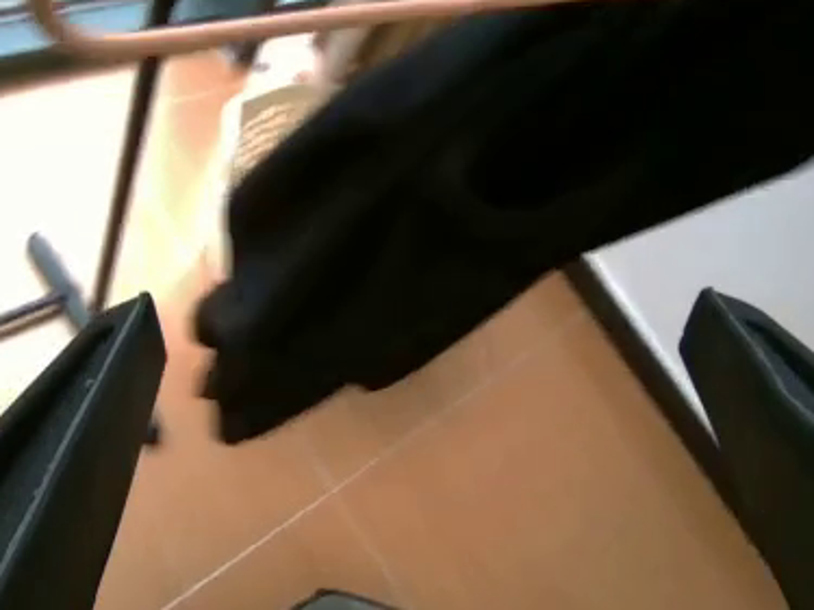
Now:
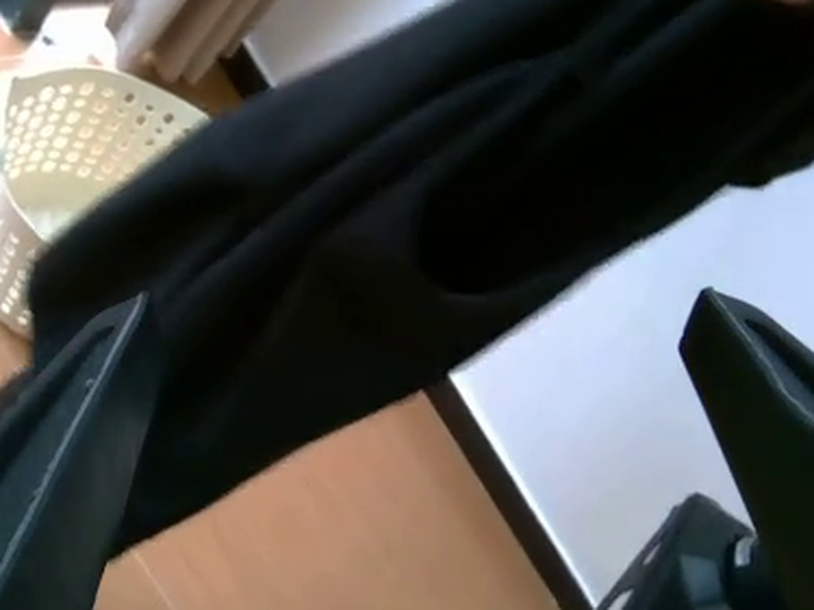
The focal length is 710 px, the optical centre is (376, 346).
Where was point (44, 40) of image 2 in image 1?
[262, 65]
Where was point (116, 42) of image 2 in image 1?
[322, 58]
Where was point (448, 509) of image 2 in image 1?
[662, 495]
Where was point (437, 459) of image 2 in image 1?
[648, 444]
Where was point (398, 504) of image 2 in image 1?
[608, 489]
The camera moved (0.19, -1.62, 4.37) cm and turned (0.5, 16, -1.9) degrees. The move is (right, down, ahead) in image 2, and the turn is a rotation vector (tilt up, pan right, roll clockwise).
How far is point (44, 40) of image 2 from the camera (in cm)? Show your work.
Same point in image 1: (262, 65)
Lens distortion: small
Without the rotation = (262, 65) rotated by (-0.5, -16, 1.9) degrees = (55, 40)
Disparity in x = 55 − 44 = 11 px
Pixels from centre = 55 − 376 = -321 px
Depth = (focal length × move right − pixels from centre × move ahead) / disparity = (710 × 0.19 − (-321) × 4.37) / 11 = (134.9 − (-1402.77)) / 11 = 1537.67 / 11 = 139.8 cm
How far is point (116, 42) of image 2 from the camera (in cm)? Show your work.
Same point in image 1: (322, 58)
Lens distortion: small
Without the rotation = (322, 58) rotated by (-0.5, -16, 1.9) degrees = (124, 43)
Disparity in x = 124 − 116 = 8 px, too small to triangulate
Depth ≈ 145.3 cm
